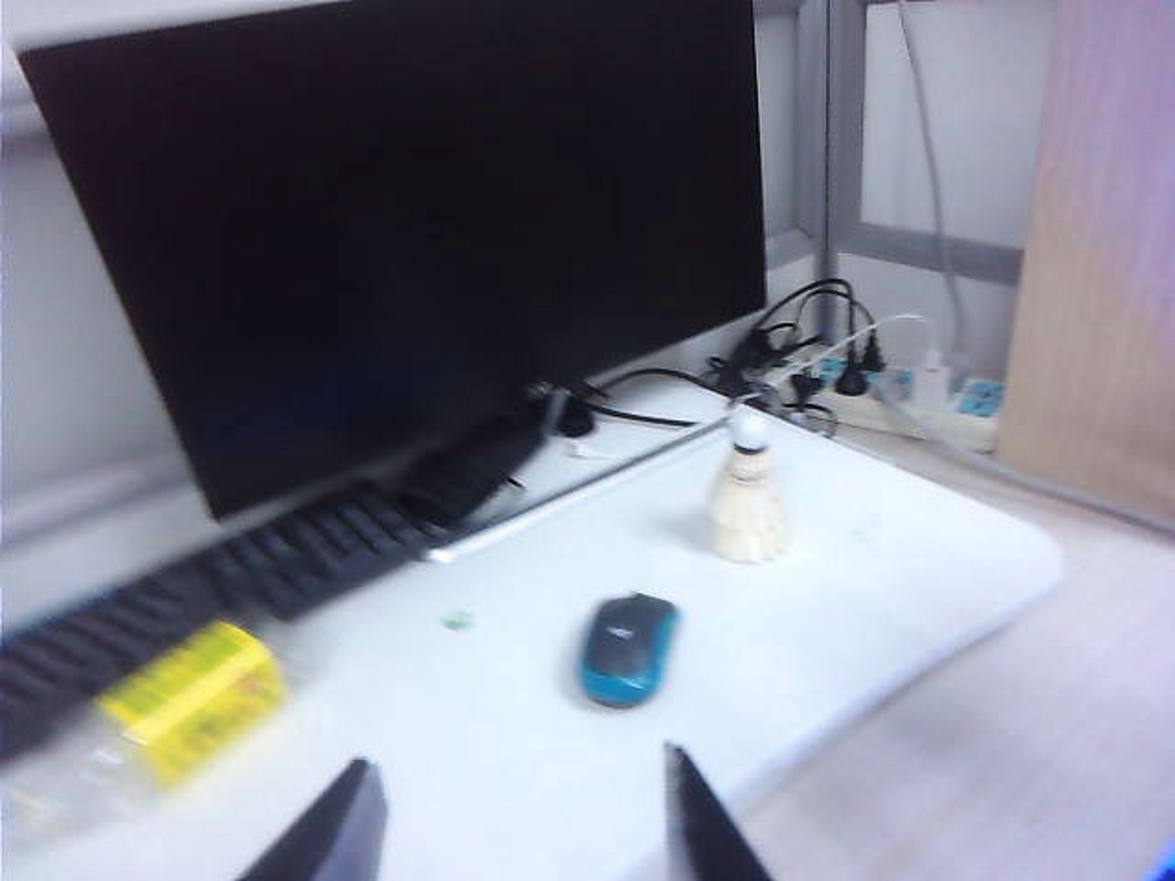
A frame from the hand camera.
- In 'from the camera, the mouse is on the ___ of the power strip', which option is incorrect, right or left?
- Right.
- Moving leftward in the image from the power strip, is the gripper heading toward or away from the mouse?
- Toward.
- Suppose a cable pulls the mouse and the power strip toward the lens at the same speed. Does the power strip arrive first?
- No.
